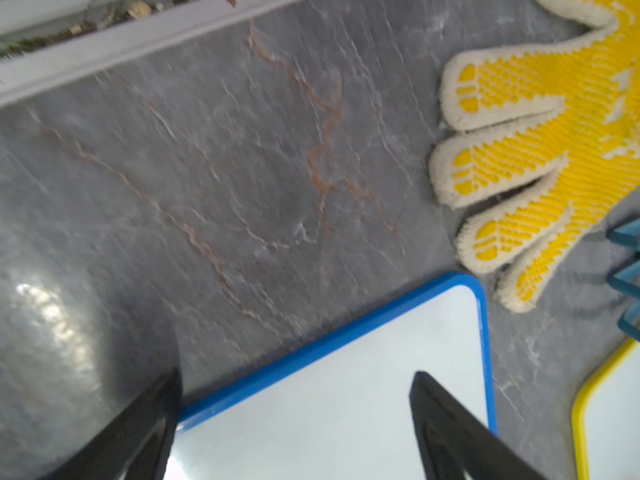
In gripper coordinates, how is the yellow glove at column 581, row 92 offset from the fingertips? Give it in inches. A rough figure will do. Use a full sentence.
The hand-frame displacement from the fingertips to the yellow glove at column 581, row 92 is 6 in right, 3 in up and 4 in forward.
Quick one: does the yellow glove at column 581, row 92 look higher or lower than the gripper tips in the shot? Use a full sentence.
The yellow glove at column 581, row 92 is higher in the shot.
